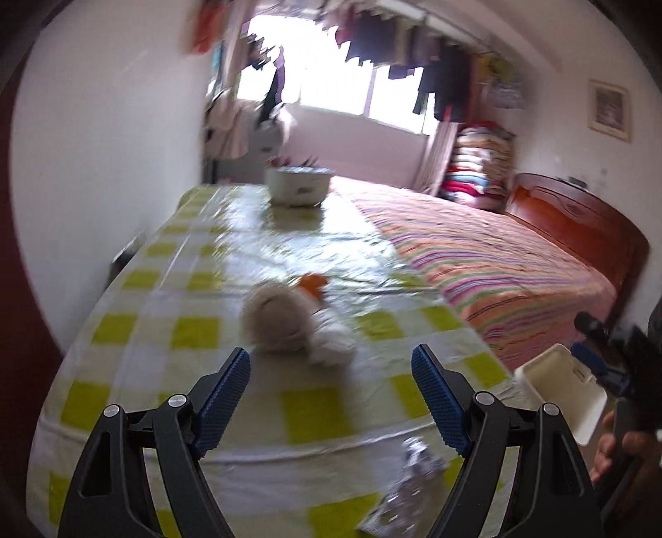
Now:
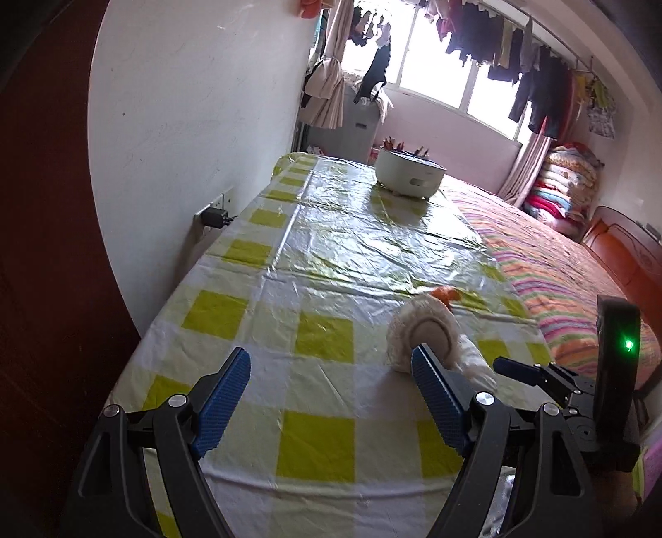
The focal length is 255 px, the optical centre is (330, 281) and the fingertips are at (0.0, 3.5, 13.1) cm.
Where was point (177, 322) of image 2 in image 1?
[88, 341]
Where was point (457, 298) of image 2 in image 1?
[327, 282]
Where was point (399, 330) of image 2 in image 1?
[245, 316]
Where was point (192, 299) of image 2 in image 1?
[98, 322]
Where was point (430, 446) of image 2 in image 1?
[297, 414]
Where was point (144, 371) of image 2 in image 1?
[66, 379]
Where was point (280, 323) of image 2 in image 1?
[160, 329]
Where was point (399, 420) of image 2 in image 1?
[262, 392]
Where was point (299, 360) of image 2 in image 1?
[172, 353]
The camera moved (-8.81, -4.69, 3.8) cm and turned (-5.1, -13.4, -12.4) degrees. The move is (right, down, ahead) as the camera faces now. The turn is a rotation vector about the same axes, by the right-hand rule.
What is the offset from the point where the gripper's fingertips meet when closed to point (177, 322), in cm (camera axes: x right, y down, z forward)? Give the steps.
In image 1: (88, 341)
Lens distortion: too large to triangulate
Depth by eye ≈ 21.0 cm
Right of the camera ≈ -14.6 cm
Down from the camera ≈ 3.9 cm
From the fingertips = (right, down, depth) − fingertips = (-14.6, 3.9, 21.0) − (0.0, 3.5, 13.1) = (-14.6, 0.4, 7.9) cm
If I closed now, would that point be between the fingertips? no
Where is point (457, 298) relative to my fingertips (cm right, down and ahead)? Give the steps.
In image 1: (327, 282)
Lens distortion: too large to triangulate
Depth by eye ≈ 30.8 cm
Right of the camera ≈ 16.8 cm
Down from the camera ≈ 2.3 cm
From the fingertips = (right, down, depth) − fingertips = (16.8, 2.3, 30.8) − (0.0, 3.5, 13.1) = (16.8, -1.2, 17.7) cm
If I closed now, would that point be between the fingertips? no
